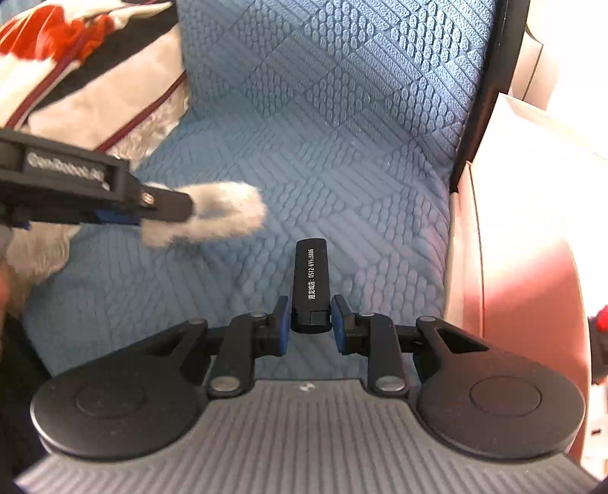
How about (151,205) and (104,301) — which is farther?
(104,301)

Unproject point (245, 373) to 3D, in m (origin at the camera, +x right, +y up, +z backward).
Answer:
(-0.016, -0.033, -0.061)

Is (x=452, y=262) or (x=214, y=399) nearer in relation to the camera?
(x=214, y=399)

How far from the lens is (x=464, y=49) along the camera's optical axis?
0.616 ft

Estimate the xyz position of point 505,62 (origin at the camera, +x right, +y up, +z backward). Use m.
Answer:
(0.175, 0.159, -0.168)

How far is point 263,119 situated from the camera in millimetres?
351

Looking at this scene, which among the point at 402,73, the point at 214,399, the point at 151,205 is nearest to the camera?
the point at 214,399

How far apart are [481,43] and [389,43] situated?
92mm

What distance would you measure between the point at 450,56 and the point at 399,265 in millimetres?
205

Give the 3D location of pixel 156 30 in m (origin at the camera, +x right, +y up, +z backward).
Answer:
(-0.195, 0.265, -0.243)

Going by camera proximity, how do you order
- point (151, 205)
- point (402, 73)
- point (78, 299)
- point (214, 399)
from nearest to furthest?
point (214, 399)
point (151, 205)
point (78, 299)
point (402, 73)

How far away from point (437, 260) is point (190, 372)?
0.217 m

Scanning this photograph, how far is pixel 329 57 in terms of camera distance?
25.8cm

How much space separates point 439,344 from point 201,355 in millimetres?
71

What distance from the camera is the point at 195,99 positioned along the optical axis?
336 mm

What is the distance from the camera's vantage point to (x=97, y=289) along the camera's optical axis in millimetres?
206

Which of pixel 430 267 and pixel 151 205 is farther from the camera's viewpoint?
pixel 430 267

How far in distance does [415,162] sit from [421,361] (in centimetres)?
27.2

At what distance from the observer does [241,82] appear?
0.311 metres

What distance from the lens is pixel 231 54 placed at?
0.922ft

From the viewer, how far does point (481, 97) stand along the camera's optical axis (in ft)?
0.679

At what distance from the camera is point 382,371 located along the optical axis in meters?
0.063

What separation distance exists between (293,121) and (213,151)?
10.9 cm
